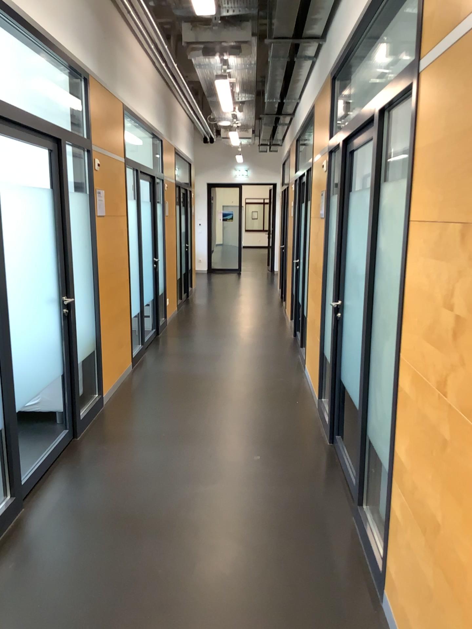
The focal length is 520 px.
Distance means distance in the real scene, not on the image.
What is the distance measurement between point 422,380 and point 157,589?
1461 mm

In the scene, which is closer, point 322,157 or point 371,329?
point 371,329

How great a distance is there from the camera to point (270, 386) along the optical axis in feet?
16.0

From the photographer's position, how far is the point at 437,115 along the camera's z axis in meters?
1.53

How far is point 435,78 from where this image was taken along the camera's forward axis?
5.03 feet

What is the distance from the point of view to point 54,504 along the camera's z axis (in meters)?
2.86

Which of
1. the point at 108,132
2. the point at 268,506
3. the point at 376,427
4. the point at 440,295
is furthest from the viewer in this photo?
the point at 108,132

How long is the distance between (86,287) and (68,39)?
1.77 m

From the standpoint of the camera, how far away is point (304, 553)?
246 cm

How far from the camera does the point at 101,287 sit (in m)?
4.25

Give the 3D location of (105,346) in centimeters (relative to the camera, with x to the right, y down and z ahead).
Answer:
(-109, 33, 440)

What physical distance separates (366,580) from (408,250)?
1.49 m

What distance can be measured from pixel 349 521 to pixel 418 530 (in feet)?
3.52

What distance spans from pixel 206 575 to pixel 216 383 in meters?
2.67

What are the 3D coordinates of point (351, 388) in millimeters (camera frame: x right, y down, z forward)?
(637, 441, 2850)

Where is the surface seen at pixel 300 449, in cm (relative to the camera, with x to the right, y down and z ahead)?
(44, 97, 357)

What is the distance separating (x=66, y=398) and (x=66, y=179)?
1.48 meters

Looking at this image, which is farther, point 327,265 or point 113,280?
point 113,280

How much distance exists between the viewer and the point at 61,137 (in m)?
3.34

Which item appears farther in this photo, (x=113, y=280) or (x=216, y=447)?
(x=113, y=280)

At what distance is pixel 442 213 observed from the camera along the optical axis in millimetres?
1545

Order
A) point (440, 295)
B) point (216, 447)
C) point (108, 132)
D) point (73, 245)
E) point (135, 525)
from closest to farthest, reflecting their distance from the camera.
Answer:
point (440, 295), point (135, 525), point (216, 447), point (73, 245), point (108, 132)

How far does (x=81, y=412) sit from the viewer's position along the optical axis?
13.2 ft
